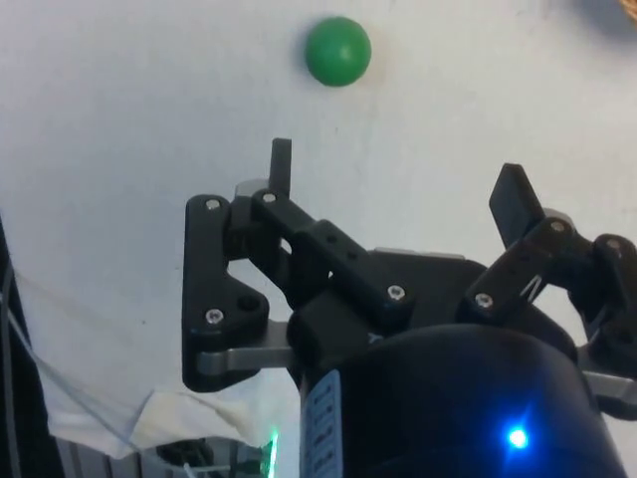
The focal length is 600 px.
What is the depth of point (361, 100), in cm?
44.3
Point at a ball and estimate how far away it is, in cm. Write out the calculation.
Position in the image: (337, 50)
Endpoints: (304, 51), (371, 51)
Size in pixels = 371 - 304 = 67 px
Physical size ≈ 4.3 cm
Distance = focal length · physical size / size in pixels = 600 · 4.3 / 67 = 38.5 cm
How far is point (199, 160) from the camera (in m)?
0.48
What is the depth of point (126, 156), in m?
0.49
